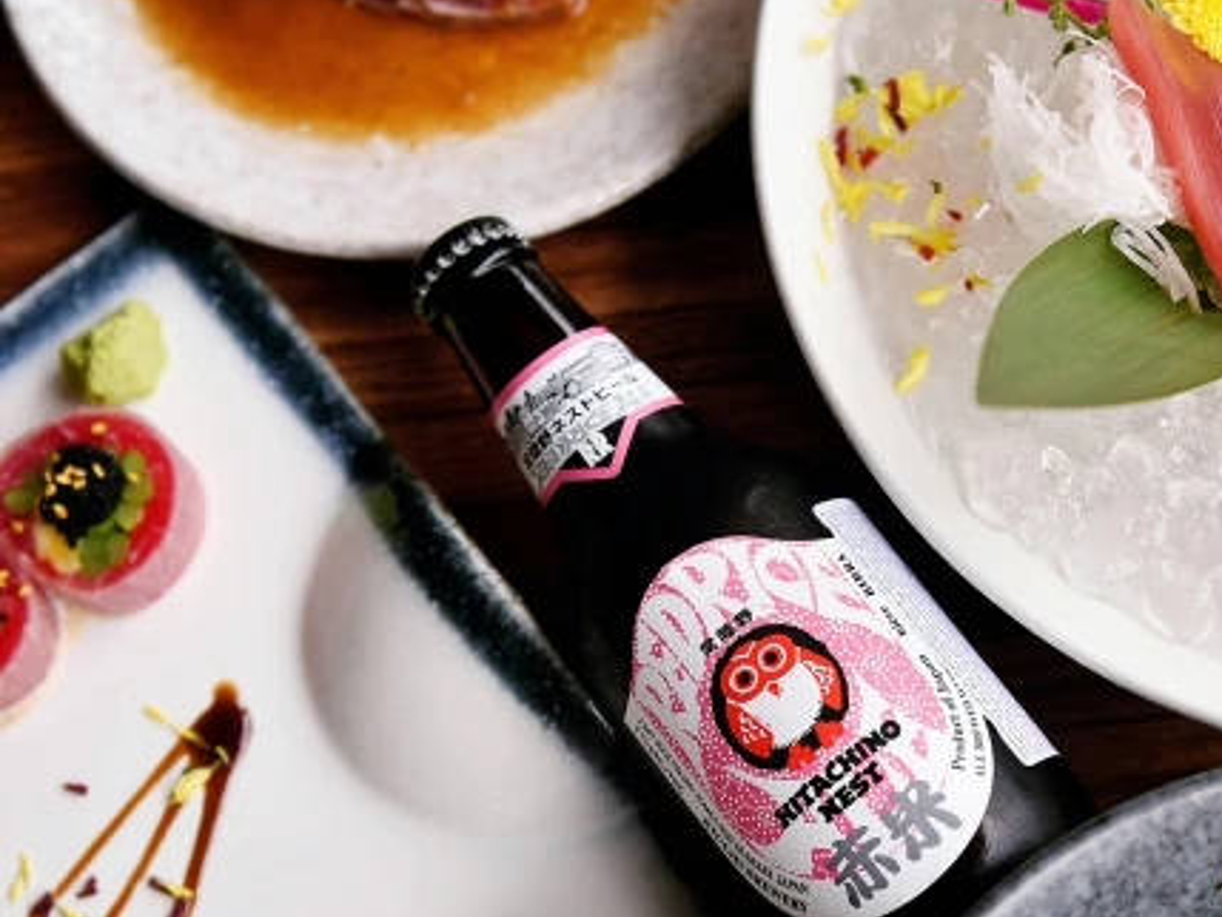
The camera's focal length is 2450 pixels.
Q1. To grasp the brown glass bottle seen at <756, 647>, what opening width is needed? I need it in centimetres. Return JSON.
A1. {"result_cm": 6.4}

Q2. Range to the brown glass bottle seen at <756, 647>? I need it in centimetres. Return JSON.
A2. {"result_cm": 47.4}

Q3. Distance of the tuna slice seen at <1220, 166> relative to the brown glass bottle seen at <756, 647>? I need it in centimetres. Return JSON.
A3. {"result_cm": 13.5}

